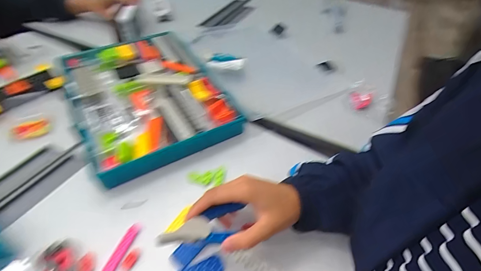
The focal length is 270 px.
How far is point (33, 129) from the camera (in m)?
0.484
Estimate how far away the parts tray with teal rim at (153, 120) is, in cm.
54.2
